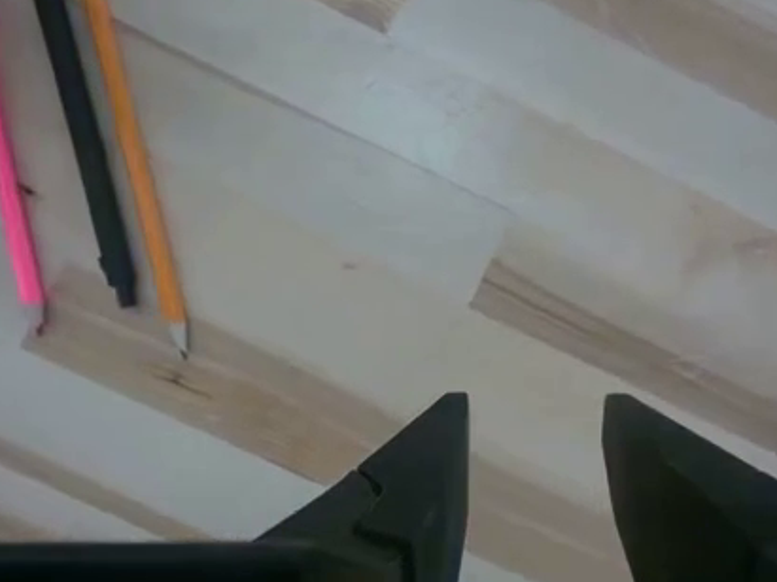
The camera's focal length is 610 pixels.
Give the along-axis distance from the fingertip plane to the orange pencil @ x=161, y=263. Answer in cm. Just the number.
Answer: 13.8
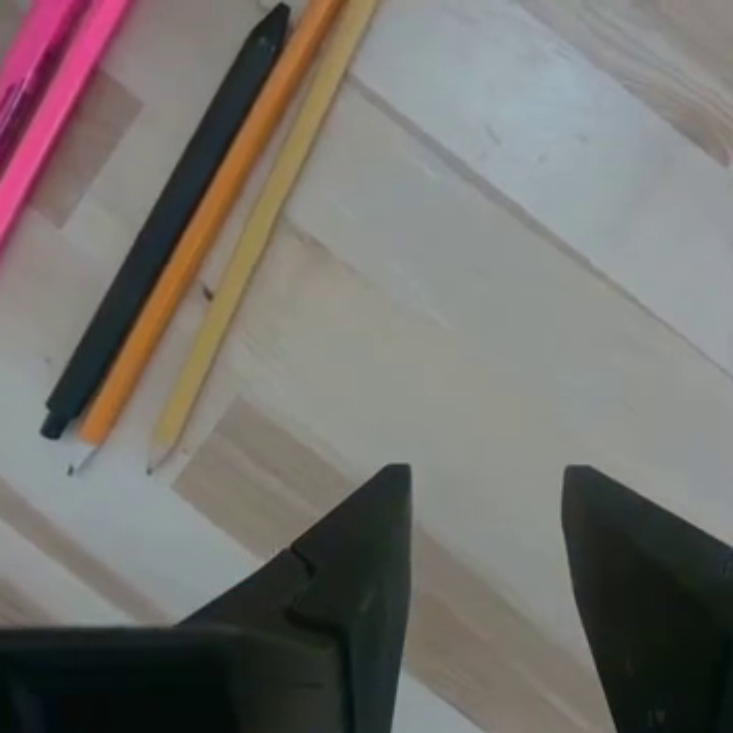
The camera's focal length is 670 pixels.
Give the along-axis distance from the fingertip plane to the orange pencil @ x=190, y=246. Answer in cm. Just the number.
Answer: 10.2
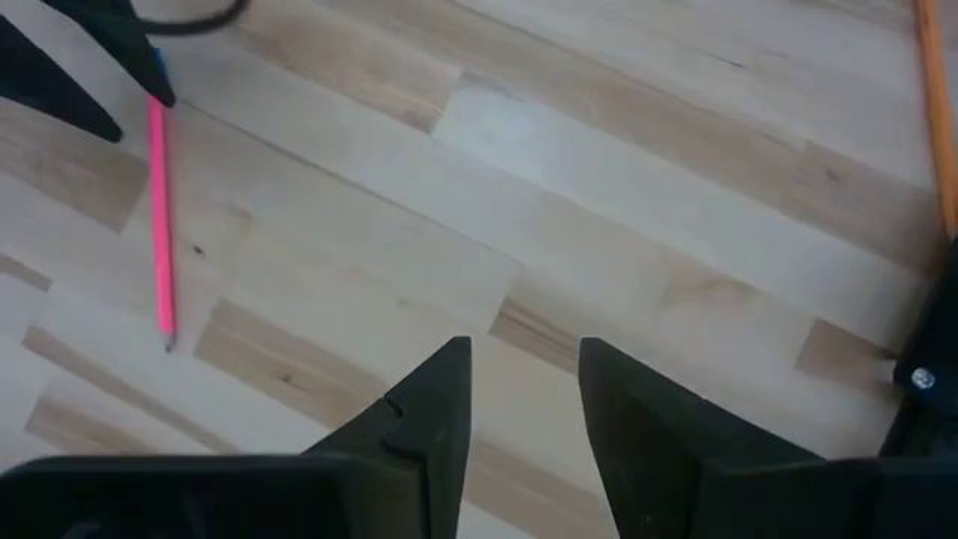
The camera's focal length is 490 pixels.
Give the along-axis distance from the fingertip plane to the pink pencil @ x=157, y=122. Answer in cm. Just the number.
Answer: 21.1
